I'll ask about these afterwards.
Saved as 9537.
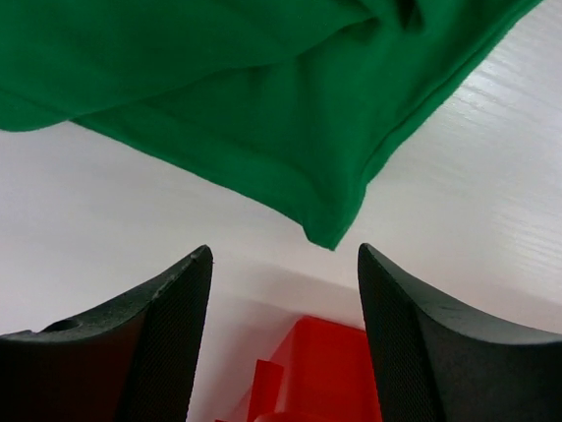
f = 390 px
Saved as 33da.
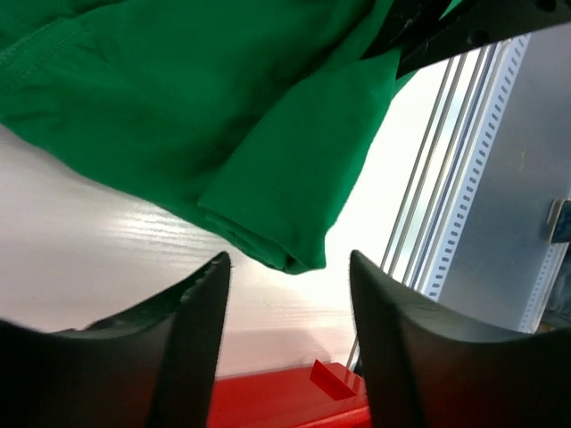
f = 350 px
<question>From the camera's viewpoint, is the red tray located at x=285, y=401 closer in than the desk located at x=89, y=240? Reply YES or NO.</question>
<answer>NO</answer>
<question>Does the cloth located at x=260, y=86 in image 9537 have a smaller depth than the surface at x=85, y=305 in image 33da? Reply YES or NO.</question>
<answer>YES</answer>
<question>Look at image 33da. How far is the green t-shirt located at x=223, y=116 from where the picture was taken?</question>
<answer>20.7 centimeters</answer>
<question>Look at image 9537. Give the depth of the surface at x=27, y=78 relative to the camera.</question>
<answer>14.7 centimeters</answer>
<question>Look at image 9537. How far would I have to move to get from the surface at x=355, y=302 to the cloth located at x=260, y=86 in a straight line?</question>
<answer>14.6 centimeters</answer>
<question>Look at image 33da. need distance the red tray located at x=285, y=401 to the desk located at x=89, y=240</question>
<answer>17.1 centimeters</answer>
